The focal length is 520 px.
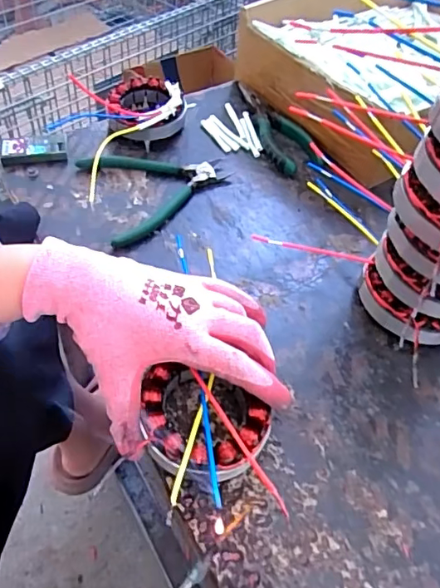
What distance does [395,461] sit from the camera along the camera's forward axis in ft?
1.241

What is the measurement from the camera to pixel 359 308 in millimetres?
449

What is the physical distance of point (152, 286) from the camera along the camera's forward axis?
336mm

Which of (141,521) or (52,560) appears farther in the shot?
(52,560)

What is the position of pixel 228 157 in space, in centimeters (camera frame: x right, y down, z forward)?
(0.9, -14.5, 54.4)

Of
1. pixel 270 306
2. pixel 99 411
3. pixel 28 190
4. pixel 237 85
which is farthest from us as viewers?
pixel 99 411

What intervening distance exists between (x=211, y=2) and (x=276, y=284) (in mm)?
1013

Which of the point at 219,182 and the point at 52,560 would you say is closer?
the point at 219,182

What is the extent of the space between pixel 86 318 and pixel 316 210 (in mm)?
280

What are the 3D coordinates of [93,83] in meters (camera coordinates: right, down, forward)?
(-0.276, -0.461, 1.085)

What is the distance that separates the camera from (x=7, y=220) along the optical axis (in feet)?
1.450

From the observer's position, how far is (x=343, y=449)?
37.9cm

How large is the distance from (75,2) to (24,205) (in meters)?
1.599

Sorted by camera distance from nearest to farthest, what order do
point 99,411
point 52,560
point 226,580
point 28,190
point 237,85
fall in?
point 226,580 < point 28,190 < point 237,85 < point 99,411 < point 52,560

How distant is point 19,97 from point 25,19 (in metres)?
0.748

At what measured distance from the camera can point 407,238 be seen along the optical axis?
0.370 meters

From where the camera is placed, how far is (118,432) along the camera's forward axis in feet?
1.114

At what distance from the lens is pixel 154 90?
0.570 m

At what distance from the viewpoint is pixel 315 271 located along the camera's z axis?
468 millimetres

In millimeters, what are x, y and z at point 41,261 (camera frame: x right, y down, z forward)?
(-111, -20, 316)

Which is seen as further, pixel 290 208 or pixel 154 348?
pixel 290 208

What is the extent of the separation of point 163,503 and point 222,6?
1.076m

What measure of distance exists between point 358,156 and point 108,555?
0.689m
